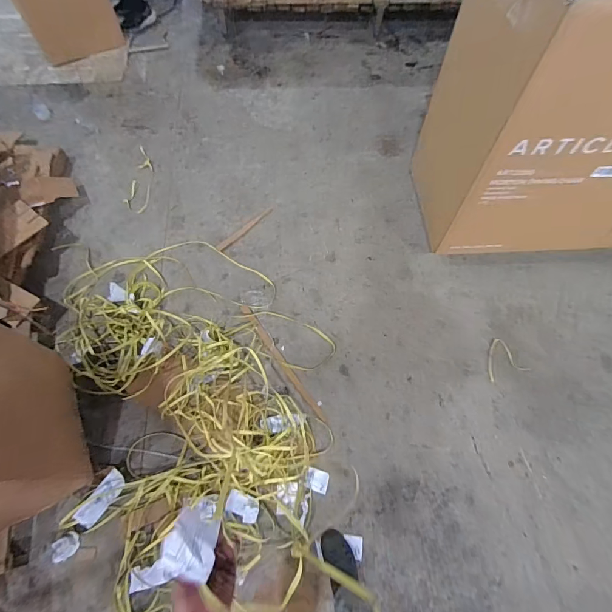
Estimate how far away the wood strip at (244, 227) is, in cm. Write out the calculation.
Opposite edges: (218, 250), (272, 209)
Actual size ≈ 35.7 cm
Apparent size = √((272 − 218)² + (250 − 209)²) = 68 px
Focal length ≈ 350 px
Distance from the camera = focal length × actual size ÷ apparent size = 350 × 35.7 ÷ 68 = 183.8 cm
